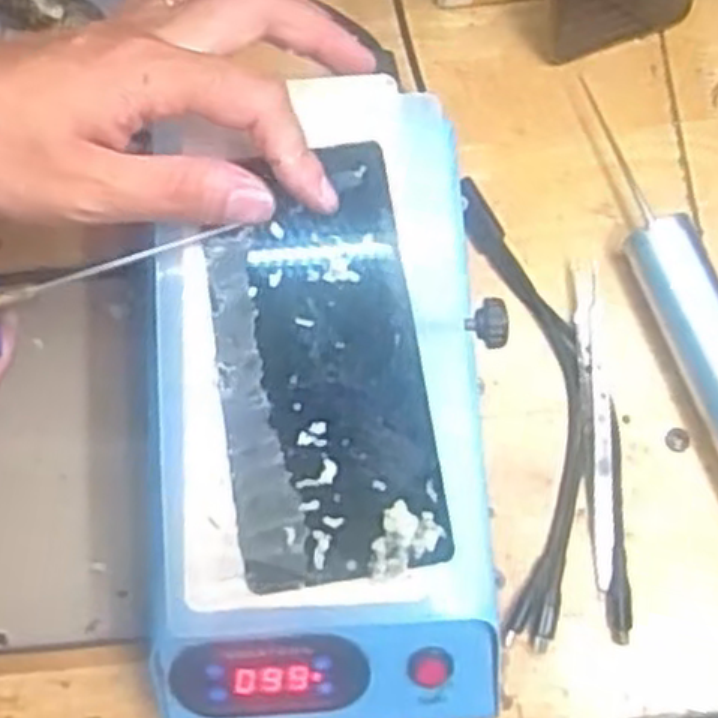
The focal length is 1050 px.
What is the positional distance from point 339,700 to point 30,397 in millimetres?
207

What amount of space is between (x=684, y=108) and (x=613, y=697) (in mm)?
283

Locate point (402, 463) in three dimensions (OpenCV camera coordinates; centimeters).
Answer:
(1.5, 3.5, 35.1)

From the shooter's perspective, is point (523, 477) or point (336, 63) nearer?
point (336, 63)

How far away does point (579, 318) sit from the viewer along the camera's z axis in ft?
1.61

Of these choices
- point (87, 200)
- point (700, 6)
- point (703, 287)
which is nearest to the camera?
point (87, 200)

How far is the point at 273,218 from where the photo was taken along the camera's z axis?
14.64 inches

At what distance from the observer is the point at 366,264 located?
14.47 inches

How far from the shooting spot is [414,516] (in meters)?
0.34

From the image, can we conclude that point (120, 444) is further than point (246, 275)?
Yes

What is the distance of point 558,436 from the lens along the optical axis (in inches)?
19.06

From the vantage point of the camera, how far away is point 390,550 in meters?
0.34

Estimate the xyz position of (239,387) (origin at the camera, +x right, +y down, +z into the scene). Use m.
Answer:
(-0.041, 0.010, 0.360)

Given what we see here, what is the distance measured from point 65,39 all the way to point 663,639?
34.6cm

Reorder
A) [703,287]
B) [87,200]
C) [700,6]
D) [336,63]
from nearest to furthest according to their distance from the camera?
1. [87,200]
2. [336,63]
3. [703,287]
4. [700,6]

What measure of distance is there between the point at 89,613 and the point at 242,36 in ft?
0.86

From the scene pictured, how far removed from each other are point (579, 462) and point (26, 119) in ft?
0.92

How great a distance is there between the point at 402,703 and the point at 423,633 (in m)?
0.04

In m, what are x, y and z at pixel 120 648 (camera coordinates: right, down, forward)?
(-0.106, 0.128, 0.475)

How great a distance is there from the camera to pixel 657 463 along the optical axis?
0.48 meters

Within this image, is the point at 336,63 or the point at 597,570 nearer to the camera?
the point at 336,63

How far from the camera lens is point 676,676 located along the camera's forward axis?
0.46 m

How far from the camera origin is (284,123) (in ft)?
1.15
